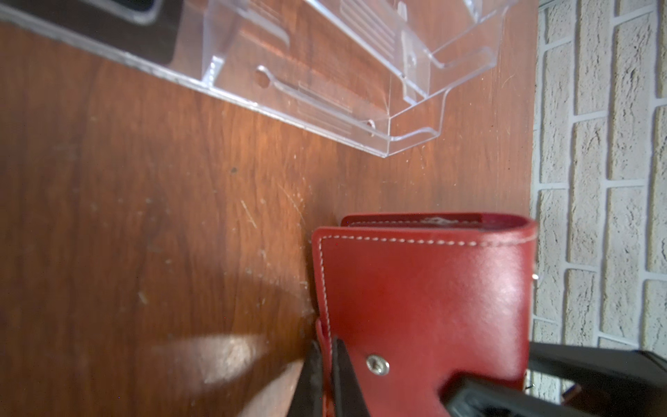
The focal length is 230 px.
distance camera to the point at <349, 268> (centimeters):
9.0
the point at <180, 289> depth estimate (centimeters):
7.2
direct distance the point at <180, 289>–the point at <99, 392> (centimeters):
2.8
